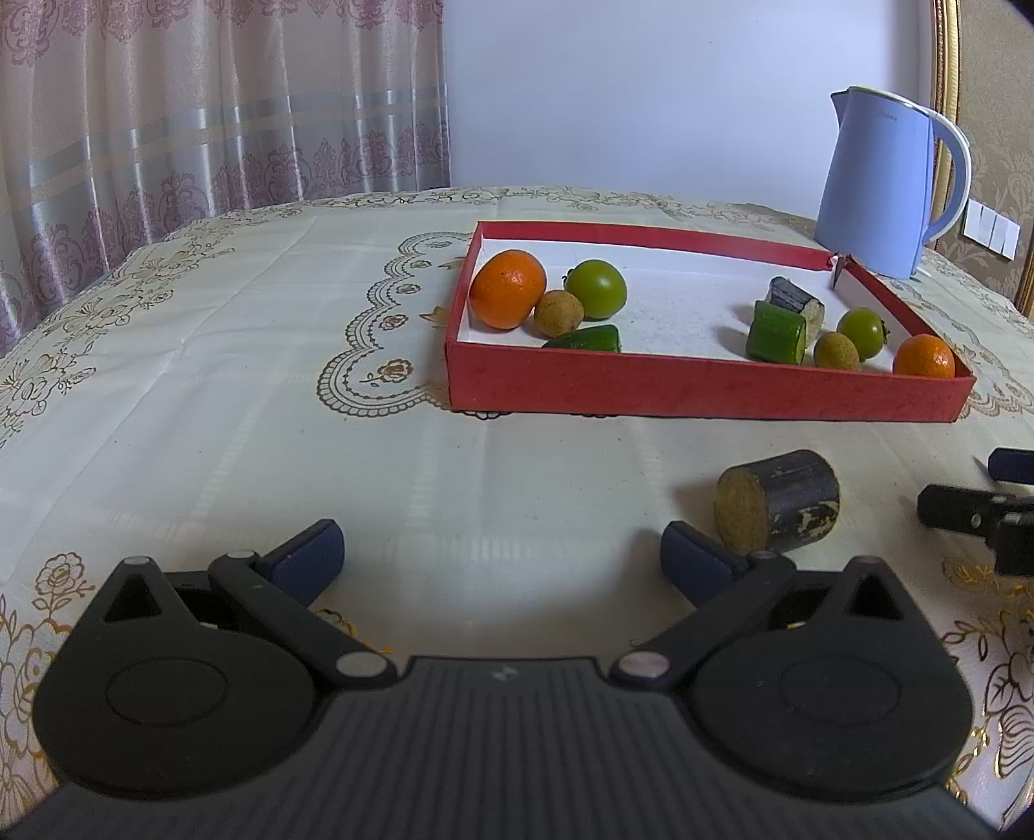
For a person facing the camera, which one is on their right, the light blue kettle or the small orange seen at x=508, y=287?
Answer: the small orange
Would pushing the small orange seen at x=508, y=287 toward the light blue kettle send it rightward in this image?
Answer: yes
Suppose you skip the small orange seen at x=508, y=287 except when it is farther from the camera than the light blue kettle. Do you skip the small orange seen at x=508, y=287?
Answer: yes
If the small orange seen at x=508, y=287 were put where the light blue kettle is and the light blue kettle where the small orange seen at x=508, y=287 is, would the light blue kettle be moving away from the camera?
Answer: no
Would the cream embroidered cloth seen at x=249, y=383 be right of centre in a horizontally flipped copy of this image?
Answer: yes
